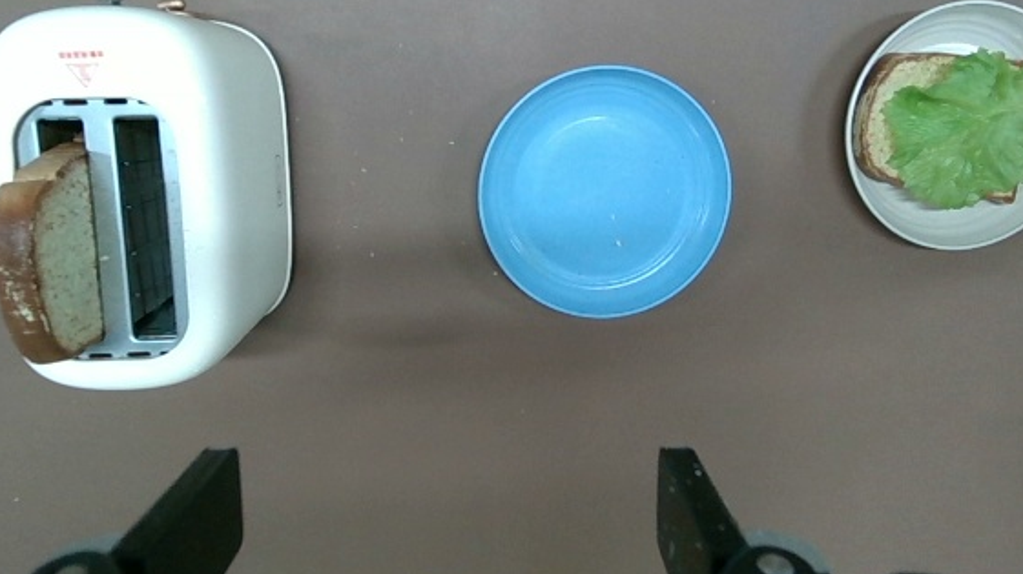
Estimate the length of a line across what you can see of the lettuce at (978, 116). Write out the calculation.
Actual size ≈ 10.8 cm
Edge pixels: (952, 66), (1016, 186)
Apparent size = √((1016 - 952)² + (186 - 66)²) = 136 px
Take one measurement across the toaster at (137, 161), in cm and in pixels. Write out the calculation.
Actual size ≈ 21.9 cm
Edge pixels: (127, 5), (152, 387)
Apparent size = √((152 - 127)² + (387 - 5)²) = 383 px
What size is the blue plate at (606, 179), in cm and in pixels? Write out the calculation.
Actual size ≈ 19.9 cm
Edge pixels: (605, 66), (605, 317)
Apparent size = 317 - 66 = 251 px
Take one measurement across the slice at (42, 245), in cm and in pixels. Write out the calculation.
Actual size ≈ 10.4 cm
Edge pixels: (34, 160), (53, 360)
Apparent size = √((53 - 34)² + (360 - 160)²) = 201 px
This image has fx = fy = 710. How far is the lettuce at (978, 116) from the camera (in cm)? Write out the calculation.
Distance from the camera = focal length · actual size / apparent size = 710 · 10.8 / 136 = 56.4 cm
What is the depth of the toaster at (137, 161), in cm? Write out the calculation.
Distance from the camera = focal length · actual size / apparent size = 710 · 21.9 / 383 = 40.6 cm
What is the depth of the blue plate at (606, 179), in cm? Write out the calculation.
Distance from the camera = focal length · actual size / apparent size = 710 · 19.9 / 251 = 56.3 cm
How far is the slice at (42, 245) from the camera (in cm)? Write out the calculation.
Distance from the camera = focal length · actual size / apparent size = 710 · 10.4 / 201 = 36.7 cm
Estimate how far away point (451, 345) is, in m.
0.586
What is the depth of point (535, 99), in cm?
54.0
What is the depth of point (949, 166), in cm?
54.8
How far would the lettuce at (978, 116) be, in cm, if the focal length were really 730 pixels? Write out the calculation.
Distance from the camera = focal length · actual size / apparent size = 730 · 10.8 / 136 = 58.0 cm
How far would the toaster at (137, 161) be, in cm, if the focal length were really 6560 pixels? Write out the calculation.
Distance from the camera = focal length · actual size / apparent size = 6560 · 21.9 / 383 = 375.1 cm
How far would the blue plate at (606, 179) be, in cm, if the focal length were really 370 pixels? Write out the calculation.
Distance from the camera = focal length · actual size / apparent size = 370 · 19.9 / 251 = 29.3 cm
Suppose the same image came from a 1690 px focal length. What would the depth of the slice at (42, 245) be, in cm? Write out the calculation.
Distance from the camera = focal length · actual size / apparent size = 1690 · 10.4 / 201 = 87.4 cm
